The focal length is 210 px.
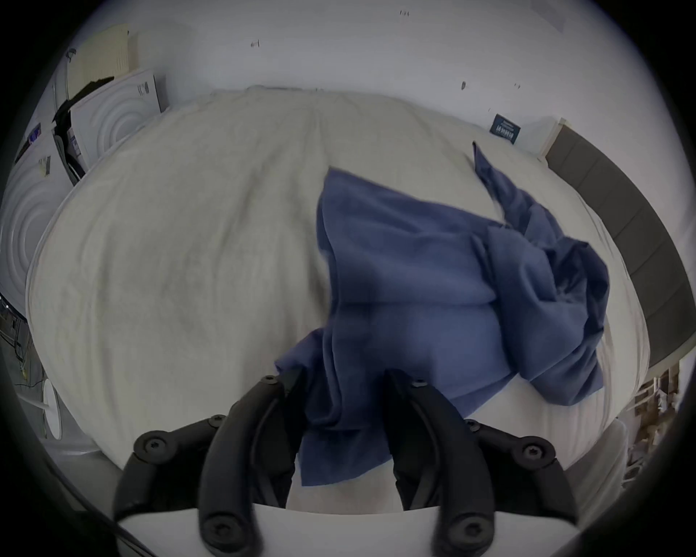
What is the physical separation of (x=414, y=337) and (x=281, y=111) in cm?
48.1

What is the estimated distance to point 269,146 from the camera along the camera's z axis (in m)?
0.226

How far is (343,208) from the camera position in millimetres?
187

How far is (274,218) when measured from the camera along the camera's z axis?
16.2 cm

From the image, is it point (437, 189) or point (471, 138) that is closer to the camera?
point (437, 189)

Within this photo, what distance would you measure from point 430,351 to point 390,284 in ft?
0.187

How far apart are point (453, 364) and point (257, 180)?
0.810 ft

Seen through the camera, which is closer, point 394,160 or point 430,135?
point 394,160

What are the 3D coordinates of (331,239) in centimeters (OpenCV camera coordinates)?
(-1.3, -2.9, 14.9)

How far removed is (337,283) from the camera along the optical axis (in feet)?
0.474

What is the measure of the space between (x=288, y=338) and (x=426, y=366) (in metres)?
0.095

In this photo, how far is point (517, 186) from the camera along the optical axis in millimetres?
299

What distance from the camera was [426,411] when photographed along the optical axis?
0.231 ft

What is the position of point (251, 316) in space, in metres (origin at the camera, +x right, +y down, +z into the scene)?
(-0.060, 0.023, 0.118)

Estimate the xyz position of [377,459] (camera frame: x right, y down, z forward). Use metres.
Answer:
(0.018, 0.112, 0.096)

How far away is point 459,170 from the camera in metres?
0.265

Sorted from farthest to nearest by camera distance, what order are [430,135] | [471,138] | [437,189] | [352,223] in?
[471,138] → [430,135] → [437,189] → [352,223]

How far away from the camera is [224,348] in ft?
0.345

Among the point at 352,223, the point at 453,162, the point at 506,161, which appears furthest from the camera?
the point at 506,161

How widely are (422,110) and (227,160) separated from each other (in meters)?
0.724

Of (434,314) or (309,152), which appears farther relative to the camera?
(309,152)

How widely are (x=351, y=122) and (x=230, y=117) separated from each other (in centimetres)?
27.2

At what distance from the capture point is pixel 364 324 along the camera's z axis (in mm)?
137
